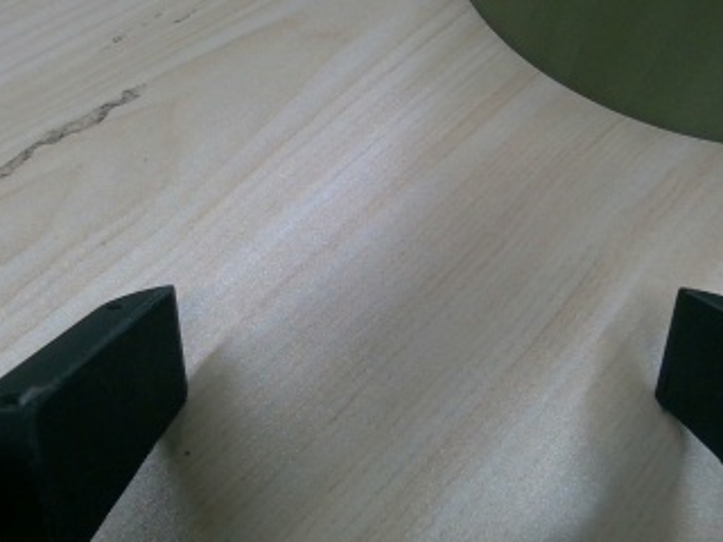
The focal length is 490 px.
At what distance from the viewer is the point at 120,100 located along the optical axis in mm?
135

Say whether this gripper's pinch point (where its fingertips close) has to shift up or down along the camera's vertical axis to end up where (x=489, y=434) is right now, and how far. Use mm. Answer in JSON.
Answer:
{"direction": "down", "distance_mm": 24}

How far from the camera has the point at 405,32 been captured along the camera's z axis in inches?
5.66

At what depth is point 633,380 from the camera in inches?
3.80

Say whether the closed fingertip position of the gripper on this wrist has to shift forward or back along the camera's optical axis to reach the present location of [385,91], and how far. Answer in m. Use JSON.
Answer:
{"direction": "forward", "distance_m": 0.020}

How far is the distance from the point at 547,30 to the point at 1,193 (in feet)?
0.469

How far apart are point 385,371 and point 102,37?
130 millimetres

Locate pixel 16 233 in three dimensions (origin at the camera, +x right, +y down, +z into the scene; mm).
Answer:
(-80, -9, 117)

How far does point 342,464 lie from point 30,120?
0.395ft

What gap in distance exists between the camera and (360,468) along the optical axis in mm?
91

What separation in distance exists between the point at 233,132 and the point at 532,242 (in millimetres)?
80

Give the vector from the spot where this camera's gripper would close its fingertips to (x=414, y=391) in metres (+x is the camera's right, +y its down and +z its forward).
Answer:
(-0.003, 0.016, -0.016)

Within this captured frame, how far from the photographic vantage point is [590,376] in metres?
0.097

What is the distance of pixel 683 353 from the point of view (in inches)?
3.11

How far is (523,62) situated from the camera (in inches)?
5.40

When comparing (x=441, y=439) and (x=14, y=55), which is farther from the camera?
(x=14, y=55)

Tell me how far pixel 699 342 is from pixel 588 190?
0.051 metres

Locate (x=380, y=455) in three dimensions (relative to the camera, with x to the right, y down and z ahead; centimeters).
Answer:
(0.4, 3.5, 9.2)

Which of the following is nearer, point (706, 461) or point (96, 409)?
point (96, 409)

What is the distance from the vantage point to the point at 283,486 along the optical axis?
90 mm

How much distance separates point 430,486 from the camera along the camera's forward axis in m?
0.089

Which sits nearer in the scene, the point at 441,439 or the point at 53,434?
the point at 53,434

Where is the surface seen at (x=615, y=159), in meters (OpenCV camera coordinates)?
(0.064, -0.028, 0.121)

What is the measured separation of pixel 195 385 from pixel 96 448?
0.114ft

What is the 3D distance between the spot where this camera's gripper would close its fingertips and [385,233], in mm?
18

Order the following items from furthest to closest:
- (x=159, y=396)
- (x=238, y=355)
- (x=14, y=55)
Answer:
1. (x=14, y=55)
2. (x=238, y=355)
3. (x=159, y=396)

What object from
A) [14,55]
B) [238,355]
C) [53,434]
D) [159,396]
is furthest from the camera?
[14,55]
